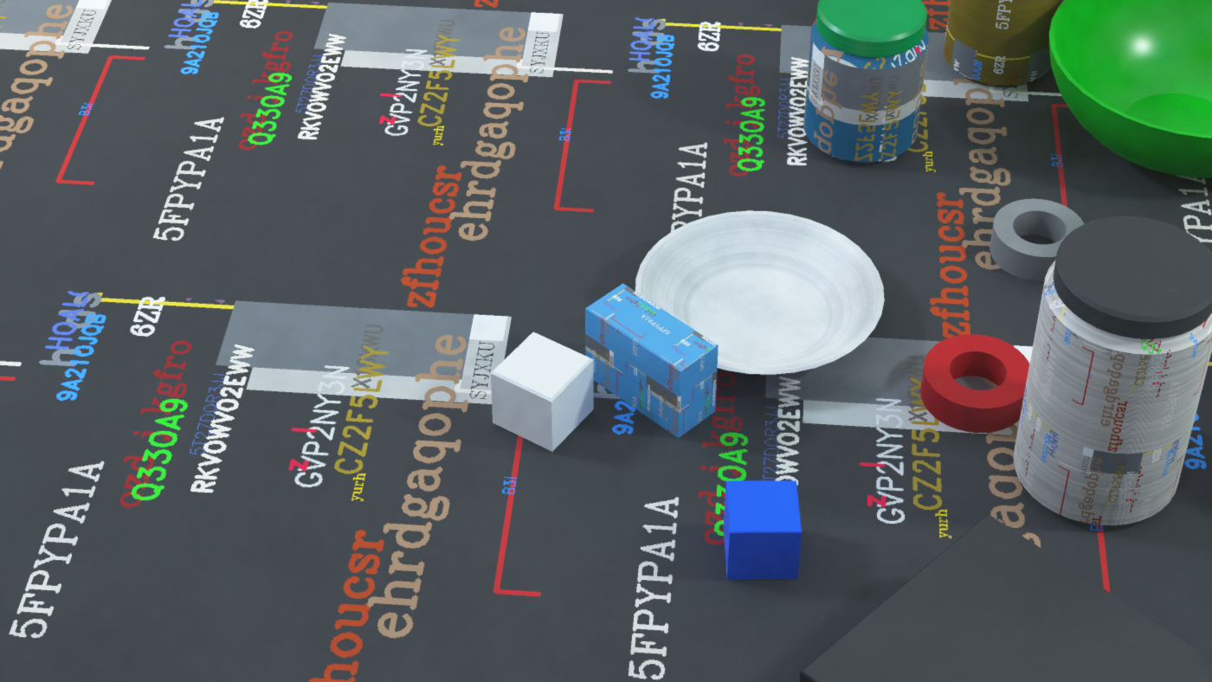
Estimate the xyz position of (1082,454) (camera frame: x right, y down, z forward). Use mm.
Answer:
(246, 59, 1150)

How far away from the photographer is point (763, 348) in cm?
128.3

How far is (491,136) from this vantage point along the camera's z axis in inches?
56.59

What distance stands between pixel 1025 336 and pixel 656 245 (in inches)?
8.73

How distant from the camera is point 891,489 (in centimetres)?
120.7

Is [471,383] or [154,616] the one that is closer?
[154,616]

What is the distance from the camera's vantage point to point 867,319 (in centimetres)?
127.7

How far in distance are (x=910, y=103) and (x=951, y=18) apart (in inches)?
4.22

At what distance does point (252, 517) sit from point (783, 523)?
0.284 metres

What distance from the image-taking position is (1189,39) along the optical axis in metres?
1.478

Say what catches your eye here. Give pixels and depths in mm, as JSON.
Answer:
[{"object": "jar", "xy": [866, 78], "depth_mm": 1366}]

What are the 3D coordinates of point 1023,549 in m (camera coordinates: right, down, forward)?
(0.207, 0.103, 1.106)

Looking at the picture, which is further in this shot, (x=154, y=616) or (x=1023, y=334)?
(x=1023, y=334)

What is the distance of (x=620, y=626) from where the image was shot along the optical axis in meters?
1.135

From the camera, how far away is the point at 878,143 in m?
1.400

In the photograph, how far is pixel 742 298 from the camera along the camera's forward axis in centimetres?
131.6

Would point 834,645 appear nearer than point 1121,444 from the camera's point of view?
Yes
